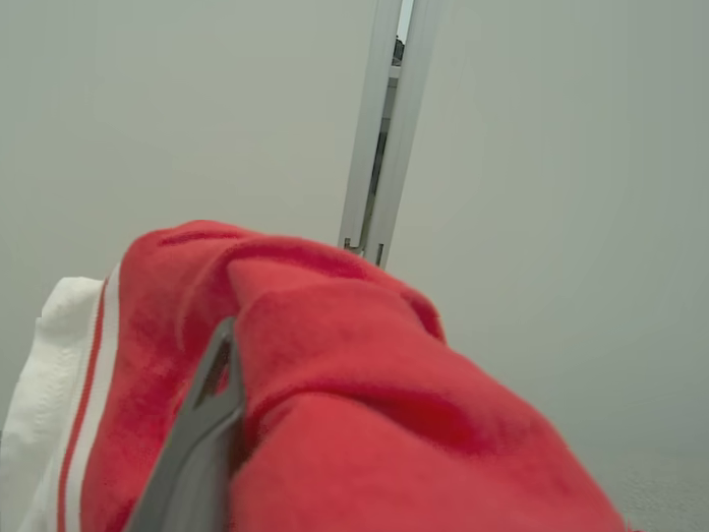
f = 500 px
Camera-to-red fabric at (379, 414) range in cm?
7.5 cm
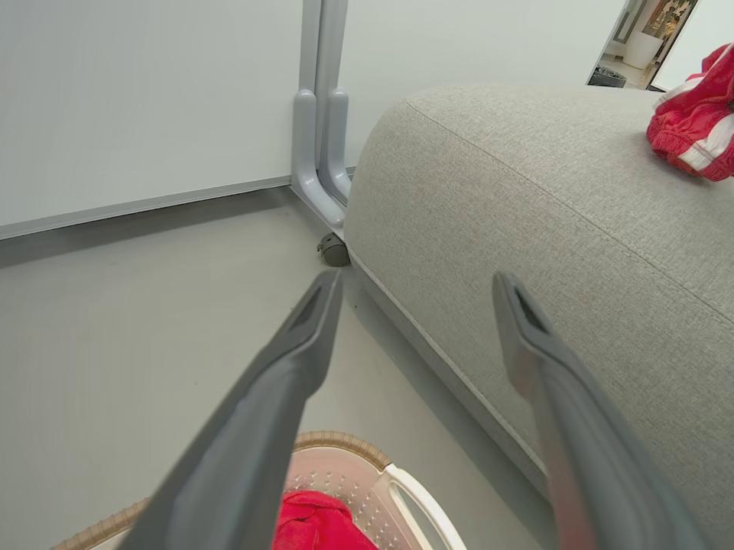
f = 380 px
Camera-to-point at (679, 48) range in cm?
278.3 cm
